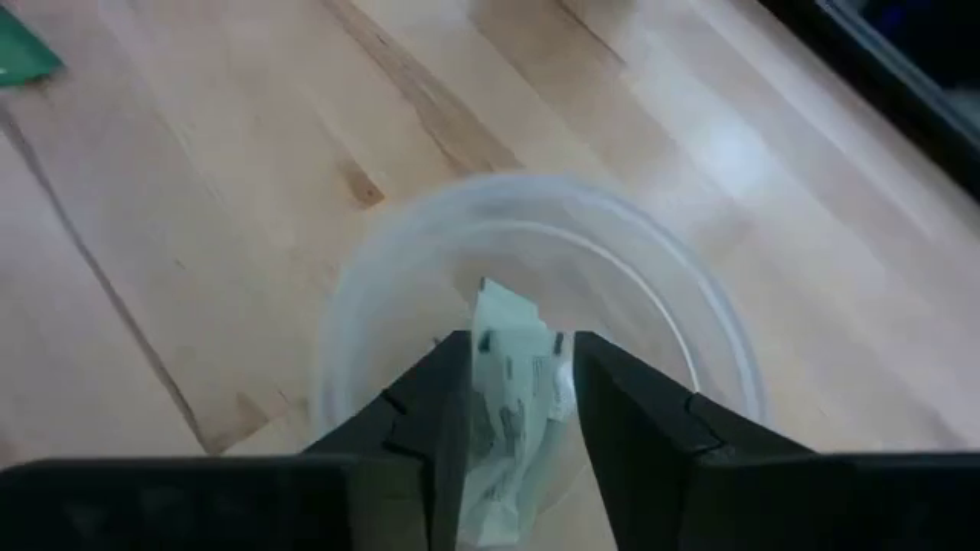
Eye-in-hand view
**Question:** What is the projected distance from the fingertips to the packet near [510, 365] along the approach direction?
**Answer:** 0.9cm.

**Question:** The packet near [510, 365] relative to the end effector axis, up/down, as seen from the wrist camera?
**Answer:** Down by 0.6cm.

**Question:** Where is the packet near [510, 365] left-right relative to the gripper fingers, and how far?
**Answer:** Left by 0.4cm.

